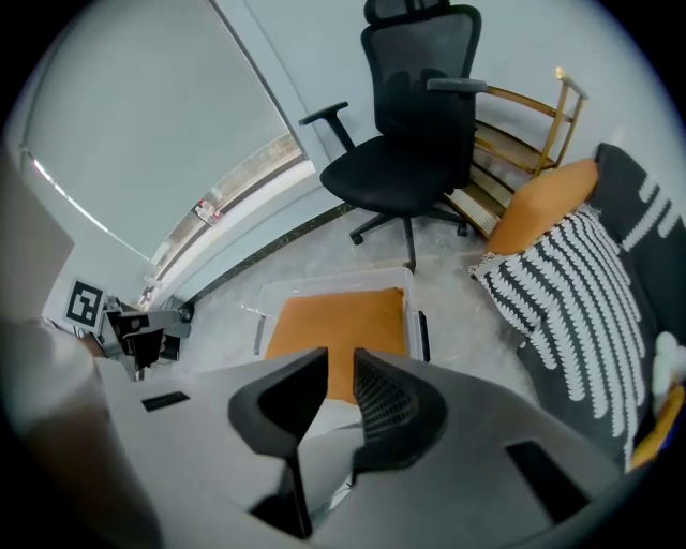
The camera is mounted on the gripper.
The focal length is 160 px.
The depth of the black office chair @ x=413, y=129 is 53.0 centimetres.
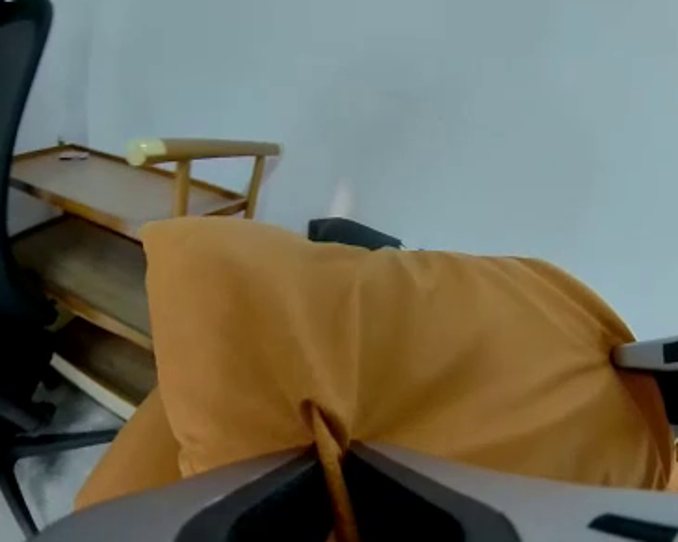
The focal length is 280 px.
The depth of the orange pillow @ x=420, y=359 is 13.3 centimetres.
